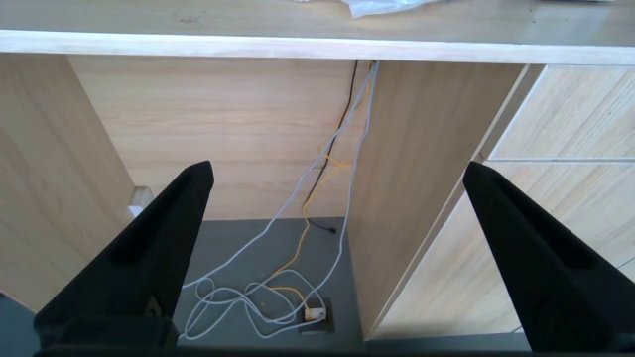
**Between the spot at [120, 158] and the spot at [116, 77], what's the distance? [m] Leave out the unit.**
0.279

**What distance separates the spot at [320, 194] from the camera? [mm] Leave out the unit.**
1181

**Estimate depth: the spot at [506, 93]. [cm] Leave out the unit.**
34.5

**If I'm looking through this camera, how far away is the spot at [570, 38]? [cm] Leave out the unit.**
29.7

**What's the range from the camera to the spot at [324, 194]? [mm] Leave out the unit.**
1182

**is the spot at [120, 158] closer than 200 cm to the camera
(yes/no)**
yes

